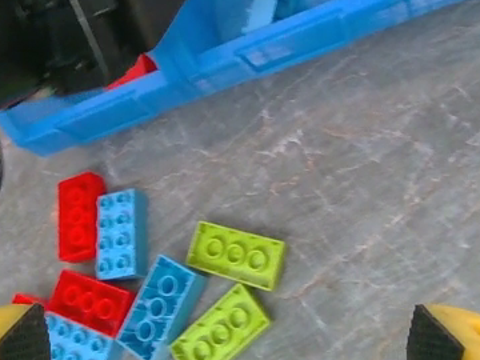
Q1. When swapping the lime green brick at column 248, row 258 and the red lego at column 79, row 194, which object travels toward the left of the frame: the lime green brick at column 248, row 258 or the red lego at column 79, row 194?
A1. the lime green brick

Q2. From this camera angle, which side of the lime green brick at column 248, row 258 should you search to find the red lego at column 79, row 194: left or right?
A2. left

